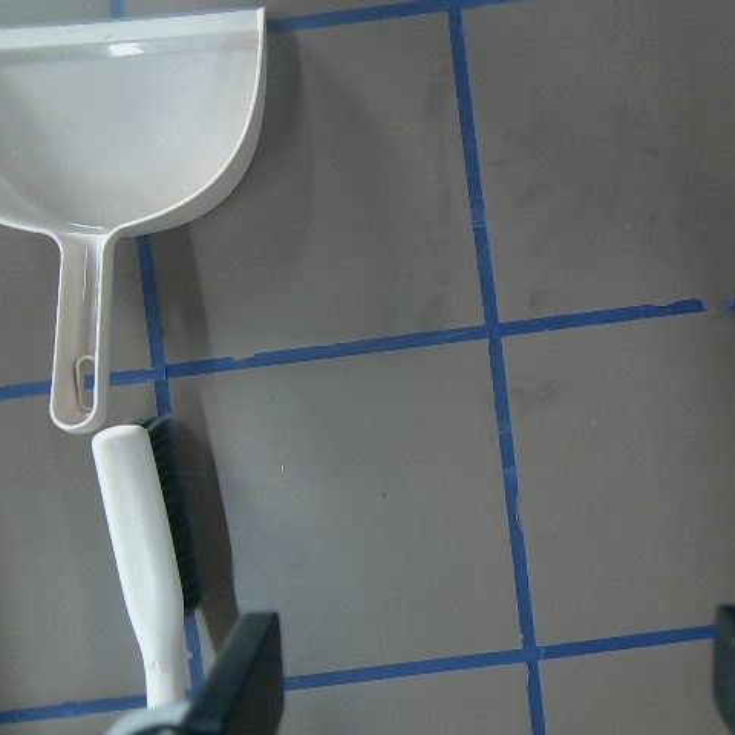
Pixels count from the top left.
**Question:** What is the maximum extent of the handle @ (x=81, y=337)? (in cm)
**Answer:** 12.9 centimetres

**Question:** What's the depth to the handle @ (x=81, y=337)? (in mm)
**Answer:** 462 millimetres

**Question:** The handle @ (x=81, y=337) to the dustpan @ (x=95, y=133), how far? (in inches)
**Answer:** 6.3 inches

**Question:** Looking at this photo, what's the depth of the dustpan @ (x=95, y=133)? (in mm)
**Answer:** 512 millimetres

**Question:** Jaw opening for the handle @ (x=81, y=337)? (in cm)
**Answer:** 3.6 centimetres

